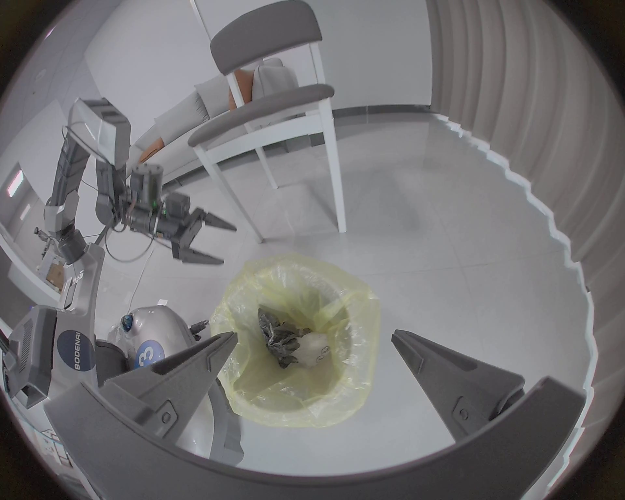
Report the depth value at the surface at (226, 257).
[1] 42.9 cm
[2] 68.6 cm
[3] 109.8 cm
2

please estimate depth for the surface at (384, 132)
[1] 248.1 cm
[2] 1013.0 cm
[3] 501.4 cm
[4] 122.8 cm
4

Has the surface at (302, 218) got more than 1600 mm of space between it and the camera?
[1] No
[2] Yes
1

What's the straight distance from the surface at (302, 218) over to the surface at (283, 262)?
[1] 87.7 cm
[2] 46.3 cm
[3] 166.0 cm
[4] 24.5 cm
2

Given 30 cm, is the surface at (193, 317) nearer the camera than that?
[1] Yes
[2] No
2

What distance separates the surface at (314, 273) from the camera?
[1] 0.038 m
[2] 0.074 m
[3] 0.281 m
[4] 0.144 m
3

